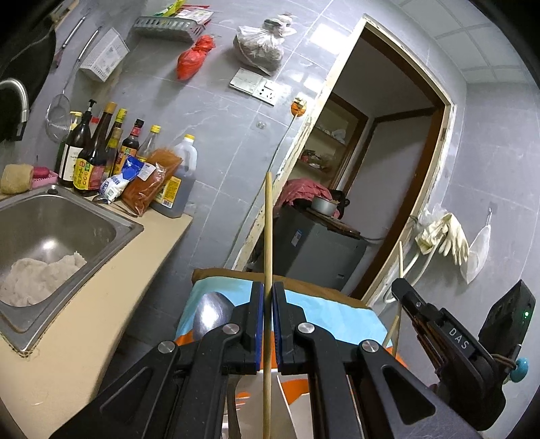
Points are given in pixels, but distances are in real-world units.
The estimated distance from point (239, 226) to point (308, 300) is 374 millimetres.
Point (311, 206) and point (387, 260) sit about 749 millimetres from each other.
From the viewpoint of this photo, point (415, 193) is 870 millimetres away.
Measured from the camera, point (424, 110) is 1028 millimetres away.
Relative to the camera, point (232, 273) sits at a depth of 453 millimetres.
